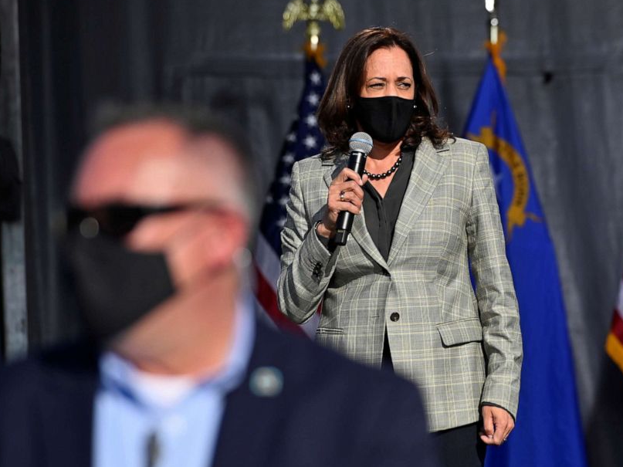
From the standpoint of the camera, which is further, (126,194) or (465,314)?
(465,314)

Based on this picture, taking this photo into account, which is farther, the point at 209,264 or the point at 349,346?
the point at 349,346

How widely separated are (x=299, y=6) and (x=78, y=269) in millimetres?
7062

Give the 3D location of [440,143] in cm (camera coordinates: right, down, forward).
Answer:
(34, -24, 622)

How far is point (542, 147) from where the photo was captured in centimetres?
1043

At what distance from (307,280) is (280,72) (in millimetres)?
4736

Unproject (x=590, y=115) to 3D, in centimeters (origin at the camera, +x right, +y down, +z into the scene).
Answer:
(124, -52, 1044)

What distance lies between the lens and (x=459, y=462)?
5807 millimetres

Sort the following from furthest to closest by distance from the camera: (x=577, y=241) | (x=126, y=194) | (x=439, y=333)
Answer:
(x=577, y=241) → (x=439, y=333) → (x=126, y=194)

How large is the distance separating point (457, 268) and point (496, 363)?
0.28 m

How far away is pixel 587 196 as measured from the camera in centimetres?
1040

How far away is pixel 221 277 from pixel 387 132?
3246 millimetres

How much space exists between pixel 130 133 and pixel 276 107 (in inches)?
307

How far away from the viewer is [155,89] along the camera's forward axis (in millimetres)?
10574

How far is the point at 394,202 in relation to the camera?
608 cm

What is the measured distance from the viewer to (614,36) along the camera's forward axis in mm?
10374

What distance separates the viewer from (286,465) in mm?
2690

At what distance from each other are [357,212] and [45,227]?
5.29 meters

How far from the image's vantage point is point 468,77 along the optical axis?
10464 mm

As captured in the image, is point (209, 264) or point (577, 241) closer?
point (209, 264)

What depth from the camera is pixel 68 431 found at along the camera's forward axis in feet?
9.08

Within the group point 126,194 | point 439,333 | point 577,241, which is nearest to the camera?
point 126,194

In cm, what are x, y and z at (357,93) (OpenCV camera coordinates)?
(12, -37, 616)
